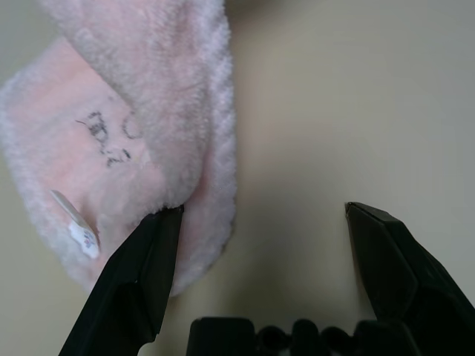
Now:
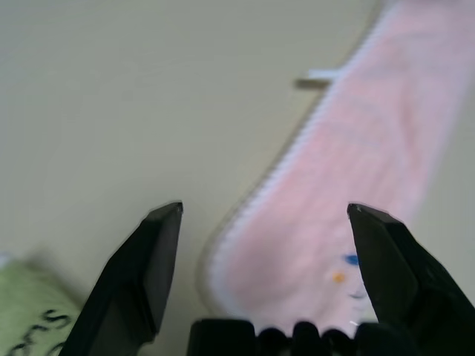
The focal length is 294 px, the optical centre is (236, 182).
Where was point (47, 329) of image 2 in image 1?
out of view
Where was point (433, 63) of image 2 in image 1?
out of view
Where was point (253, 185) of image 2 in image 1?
hidden
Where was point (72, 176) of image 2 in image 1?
out of view
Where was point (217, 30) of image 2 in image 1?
out of view
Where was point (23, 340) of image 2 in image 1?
out of view
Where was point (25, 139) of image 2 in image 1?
out of view
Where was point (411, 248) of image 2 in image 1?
on the gripper
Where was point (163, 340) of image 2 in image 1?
out of view
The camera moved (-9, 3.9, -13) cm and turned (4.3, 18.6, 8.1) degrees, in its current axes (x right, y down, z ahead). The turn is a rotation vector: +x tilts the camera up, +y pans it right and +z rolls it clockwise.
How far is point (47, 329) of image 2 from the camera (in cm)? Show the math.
Match in image 1: out of view, so can't triangulate
Depth by eye ≈ 17.0 cm
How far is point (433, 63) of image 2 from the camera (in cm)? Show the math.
Match in image 1: out of view, so can't triangulate
Depth by eye ≈ 33.0 cm
